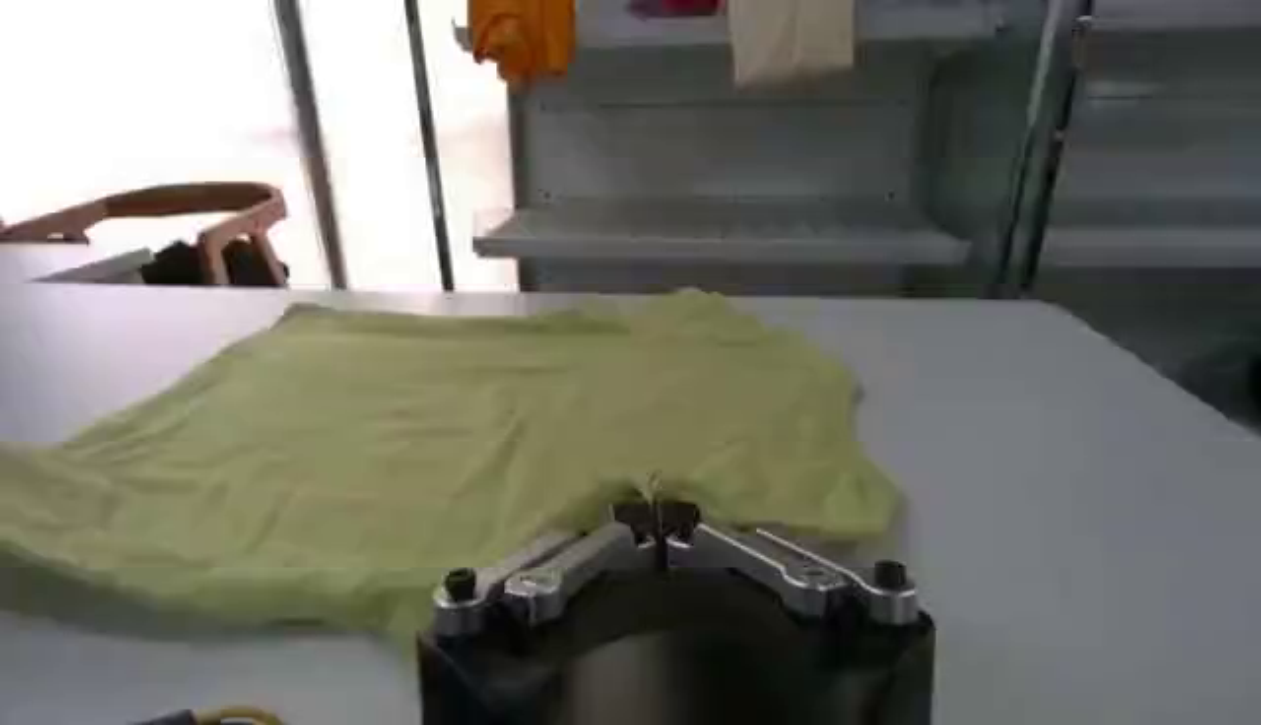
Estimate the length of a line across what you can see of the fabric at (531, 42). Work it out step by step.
Real span ~ 18.0 cm
Edges: (471, 42), (574, 42)
Span in the image = 574 - 471 = 103 px
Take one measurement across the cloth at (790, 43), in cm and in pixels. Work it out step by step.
Real span ~ 19.4 cm
Edges: (731, 43), (854, 43)
Span in the image = 854 - 731 = 123 px
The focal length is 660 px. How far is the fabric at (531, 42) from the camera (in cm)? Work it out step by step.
Depth = focal length * real span / span in the image = 660 * 18.0 / 103 = 115.3 cm
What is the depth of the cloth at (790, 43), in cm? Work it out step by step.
Depth = focal length * real span / span in the image = 660 * 19.4 / 123 = 104.1 cm
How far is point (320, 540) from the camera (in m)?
0.328
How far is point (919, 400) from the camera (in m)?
0.453
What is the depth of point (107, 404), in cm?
48.3
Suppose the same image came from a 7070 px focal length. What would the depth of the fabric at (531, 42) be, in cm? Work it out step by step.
Depth = focal length * real span / span in the image = 7070 * 18.0 / 103 = 1235.5 cm
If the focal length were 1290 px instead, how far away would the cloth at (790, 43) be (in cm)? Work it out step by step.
Depth = focal length * real span / span in the image = 1290 * 19.4 / 123 = 203.5 cm
